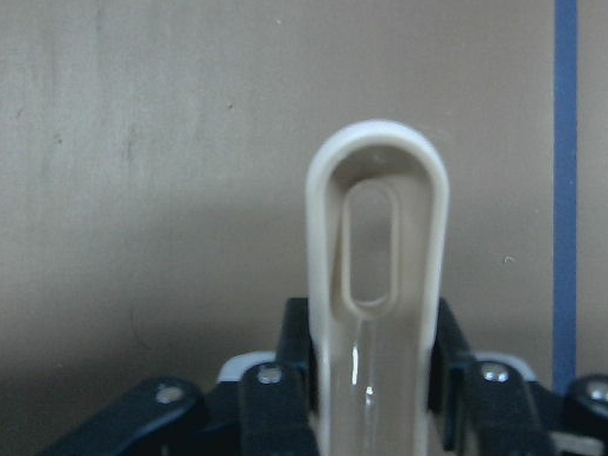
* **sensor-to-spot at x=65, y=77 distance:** 0.217 m
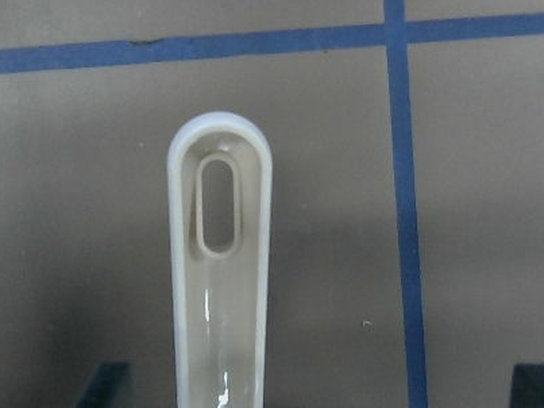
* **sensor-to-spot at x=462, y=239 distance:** 0.300 m
